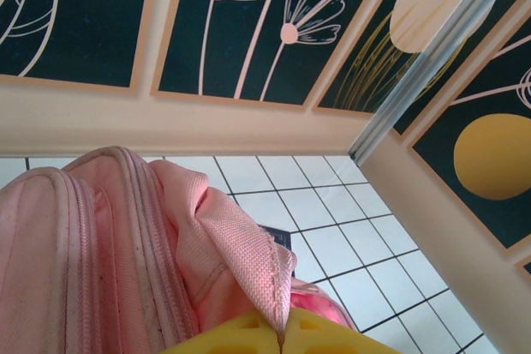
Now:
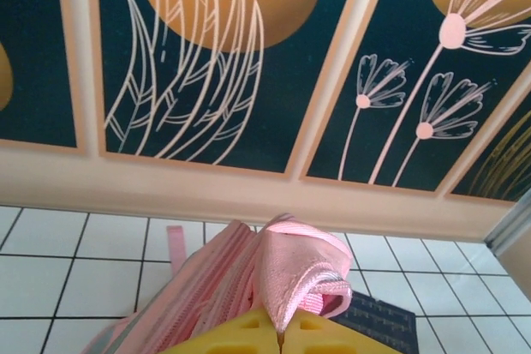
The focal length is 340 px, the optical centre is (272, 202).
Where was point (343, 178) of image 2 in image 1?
[205, 92]
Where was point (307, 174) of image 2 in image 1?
[160, 88]
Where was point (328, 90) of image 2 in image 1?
out of view
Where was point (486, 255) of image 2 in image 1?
[350, 166]
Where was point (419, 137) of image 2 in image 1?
[283, 42]
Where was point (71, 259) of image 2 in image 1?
out of view
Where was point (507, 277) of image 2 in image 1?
[367, 184]
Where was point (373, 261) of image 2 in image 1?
[246, 183]
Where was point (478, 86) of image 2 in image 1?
out of view
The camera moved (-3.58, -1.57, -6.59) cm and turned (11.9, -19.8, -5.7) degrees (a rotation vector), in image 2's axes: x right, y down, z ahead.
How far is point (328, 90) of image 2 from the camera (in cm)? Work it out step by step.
Match in image 1: out of view, so can't triangulate
Estimated depth ≈ 53.8 cm
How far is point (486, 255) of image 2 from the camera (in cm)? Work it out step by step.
Match in image 1: (350, 166)
Lens distortion: small
Without the rotation = (350, 166) rotated by (-11.9, 19.8, 5.7) degrees = (491, 253)
Shift in x = 491 − 486 = 5 px, too small to triangulate
Estimated depth ≈ 81.0 cm
